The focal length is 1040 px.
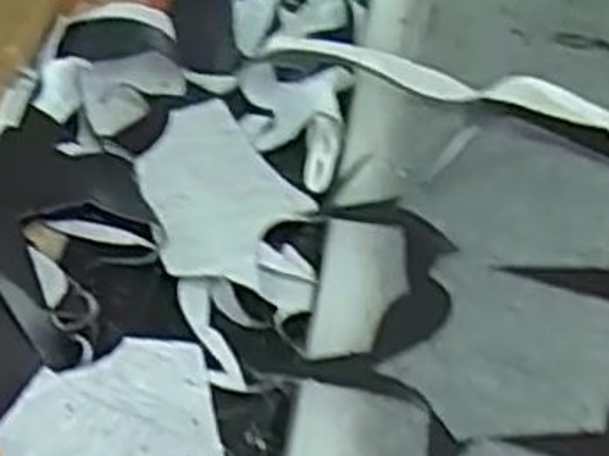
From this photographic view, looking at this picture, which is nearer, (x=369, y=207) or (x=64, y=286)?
(x=64, y=286)

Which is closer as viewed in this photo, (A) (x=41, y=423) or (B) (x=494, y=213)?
(A) (x=41, y=423)

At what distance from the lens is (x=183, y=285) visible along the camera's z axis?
0.563 metres

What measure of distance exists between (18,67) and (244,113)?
0.145m

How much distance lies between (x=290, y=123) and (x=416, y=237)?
0.398 feet

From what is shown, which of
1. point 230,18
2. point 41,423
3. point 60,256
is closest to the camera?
point 41,423

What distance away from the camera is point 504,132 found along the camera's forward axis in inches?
25.26

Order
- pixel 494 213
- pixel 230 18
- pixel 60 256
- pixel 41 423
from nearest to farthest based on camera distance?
pixel 41 423 < pixel 60 256 < pixel 494 213 < pixel 230 18

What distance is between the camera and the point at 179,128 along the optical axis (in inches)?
24.24

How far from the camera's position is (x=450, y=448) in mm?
501

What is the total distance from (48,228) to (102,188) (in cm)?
3.7

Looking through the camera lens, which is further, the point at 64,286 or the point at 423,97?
the point at 423,97

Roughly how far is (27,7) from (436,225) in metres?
0.269

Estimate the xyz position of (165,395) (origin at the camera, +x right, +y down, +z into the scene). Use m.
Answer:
(-0.068, 0.083, 0.511)

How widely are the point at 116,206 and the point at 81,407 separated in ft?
0.389

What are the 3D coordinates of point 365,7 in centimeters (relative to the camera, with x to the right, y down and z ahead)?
(4.3, -15.7, 74.2)

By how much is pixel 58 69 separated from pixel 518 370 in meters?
0.296

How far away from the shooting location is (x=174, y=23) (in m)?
0.648

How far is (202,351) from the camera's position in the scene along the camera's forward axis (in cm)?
53.9

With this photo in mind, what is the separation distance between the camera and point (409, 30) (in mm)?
712

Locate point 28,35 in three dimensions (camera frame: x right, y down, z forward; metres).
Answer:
(-0.162, -0.113, 0.597)

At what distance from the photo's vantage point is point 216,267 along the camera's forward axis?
22.37 inches

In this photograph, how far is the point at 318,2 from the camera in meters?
0.739
